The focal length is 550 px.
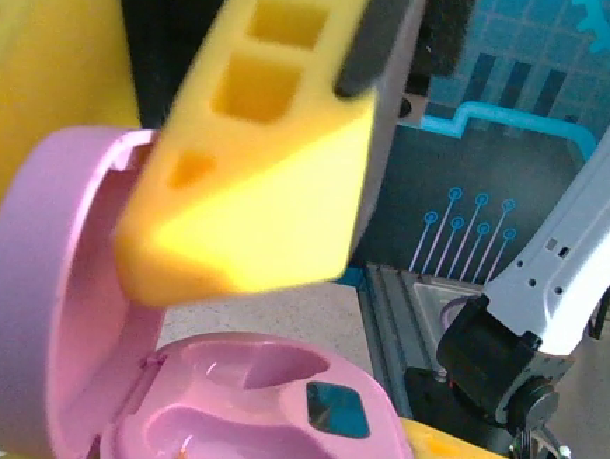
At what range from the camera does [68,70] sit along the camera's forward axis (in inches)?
3.57

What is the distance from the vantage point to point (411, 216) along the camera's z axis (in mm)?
734

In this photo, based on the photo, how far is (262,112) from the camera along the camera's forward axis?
77 mm

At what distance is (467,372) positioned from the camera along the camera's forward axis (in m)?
0.423

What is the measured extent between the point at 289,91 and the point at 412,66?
0.190 ft

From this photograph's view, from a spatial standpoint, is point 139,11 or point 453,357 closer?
point 139,11

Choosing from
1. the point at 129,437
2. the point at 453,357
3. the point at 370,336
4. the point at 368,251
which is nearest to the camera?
the point at 129,437

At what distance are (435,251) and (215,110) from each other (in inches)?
28.11

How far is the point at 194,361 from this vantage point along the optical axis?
0.085 meters

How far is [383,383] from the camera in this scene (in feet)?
1.821

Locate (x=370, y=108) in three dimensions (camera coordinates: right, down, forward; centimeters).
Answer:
(0.8, -1.5, 6.9)

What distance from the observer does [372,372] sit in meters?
0.567

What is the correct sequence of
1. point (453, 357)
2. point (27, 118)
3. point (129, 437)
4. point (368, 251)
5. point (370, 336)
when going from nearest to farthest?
point (129, 437) → point (27, 118) → point (453, 357) → point (370, 336) → point (368, 251)

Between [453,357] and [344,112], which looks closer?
[344,112]

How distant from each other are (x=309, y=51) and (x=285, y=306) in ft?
1.868

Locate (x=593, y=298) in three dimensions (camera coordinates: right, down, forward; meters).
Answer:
(0.201, 0.049, 0.400)

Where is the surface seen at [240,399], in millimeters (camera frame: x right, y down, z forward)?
(-9, 23, 71)

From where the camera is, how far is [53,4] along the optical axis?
84mm

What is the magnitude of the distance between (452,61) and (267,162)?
72 mm

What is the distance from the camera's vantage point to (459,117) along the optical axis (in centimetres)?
67.9

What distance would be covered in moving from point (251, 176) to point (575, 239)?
0.372 metres

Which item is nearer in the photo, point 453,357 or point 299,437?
point 299,437
